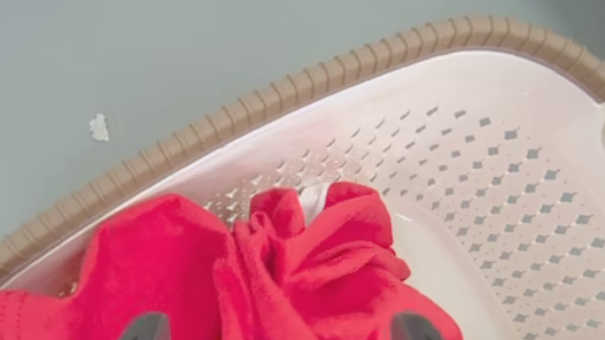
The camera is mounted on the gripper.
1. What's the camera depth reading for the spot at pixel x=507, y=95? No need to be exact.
approximately 9 in
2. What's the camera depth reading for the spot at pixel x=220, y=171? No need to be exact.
approximately 9 in
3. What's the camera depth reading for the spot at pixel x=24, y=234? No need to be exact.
approximately 7 in
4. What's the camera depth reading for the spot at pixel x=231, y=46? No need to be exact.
approximately 15 in
